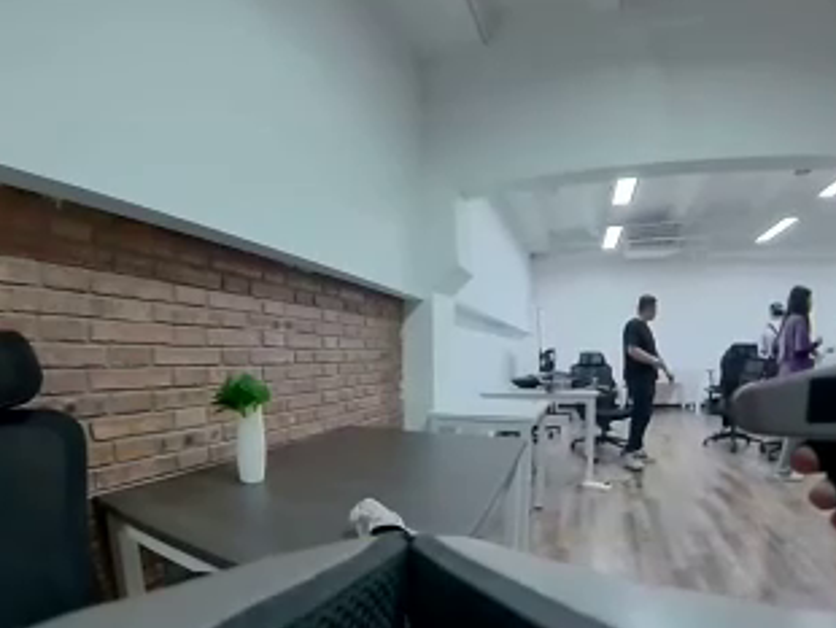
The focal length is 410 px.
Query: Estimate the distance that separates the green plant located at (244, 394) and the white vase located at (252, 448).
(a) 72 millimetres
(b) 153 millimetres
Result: b
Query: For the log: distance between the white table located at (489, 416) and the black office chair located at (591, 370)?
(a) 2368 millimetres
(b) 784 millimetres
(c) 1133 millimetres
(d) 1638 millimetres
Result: a
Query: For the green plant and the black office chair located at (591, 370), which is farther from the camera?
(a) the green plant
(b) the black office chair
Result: b
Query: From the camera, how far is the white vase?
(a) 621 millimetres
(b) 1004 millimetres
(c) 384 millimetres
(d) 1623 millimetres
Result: b
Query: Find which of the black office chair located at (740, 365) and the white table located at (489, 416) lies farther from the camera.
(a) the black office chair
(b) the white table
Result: a
